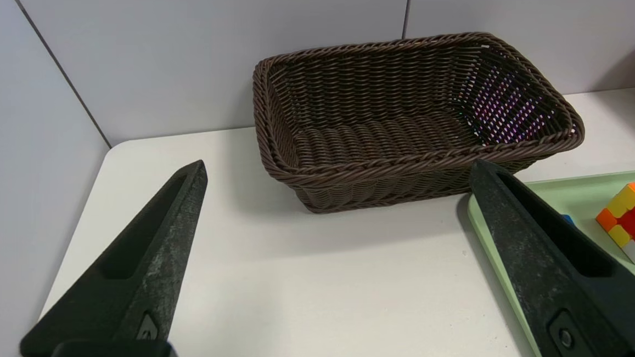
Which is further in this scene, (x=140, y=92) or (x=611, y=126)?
(x=611, y=126)

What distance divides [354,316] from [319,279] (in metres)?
0.05

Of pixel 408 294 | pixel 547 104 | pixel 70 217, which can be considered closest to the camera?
pixel 408 294

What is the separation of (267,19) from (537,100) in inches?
11.69

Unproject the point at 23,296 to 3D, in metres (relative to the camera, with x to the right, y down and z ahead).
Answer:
(-0.269, 0.108, 0.312)

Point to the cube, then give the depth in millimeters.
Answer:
(634, 218), 329 millimeters

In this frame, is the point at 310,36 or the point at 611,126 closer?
the point at 310,36

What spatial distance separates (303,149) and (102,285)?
374 millimetres

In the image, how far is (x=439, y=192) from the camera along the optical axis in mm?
386

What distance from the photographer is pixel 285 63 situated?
41.0 centimetres

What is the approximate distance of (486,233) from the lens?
360mm

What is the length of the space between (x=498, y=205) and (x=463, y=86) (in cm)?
40.3

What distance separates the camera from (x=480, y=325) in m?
0.31

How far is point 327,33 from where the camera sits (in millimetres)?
410

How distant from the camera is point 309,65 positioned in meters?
0.42

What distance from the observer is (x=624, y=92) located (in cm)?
51.8

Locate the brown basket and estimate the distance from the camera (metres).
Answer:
(414, 164), 0.298 metres

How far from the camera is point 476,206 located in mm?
379

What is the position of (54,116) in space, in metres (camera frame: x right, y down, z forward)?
(-0.291, -0.068, 0.378)
